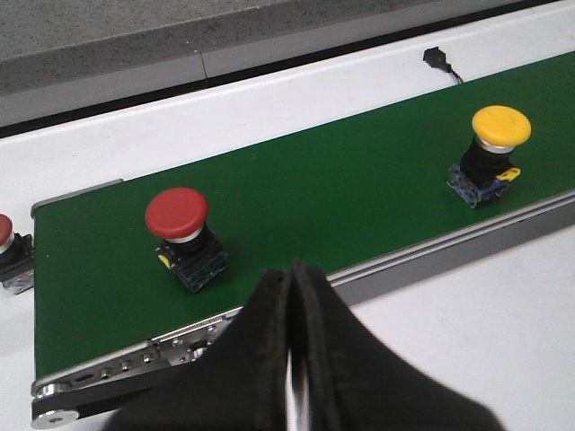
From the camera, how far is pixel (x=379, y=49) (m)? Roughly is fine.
It's about 0.60 m away.
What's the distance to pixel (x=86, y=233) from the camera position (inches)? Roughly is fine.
About 14 in.
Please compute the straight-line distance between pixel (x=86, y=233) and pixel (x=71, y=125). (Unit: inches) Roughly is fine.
I get 9 in.
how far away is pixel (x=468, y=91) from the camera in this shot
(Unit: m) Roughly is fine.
It's 0.43 m away.
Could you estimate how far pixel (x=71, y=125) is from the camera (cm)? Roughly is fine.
Around 53 cm.
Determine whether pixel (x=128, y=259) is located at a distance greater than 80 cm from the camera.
no
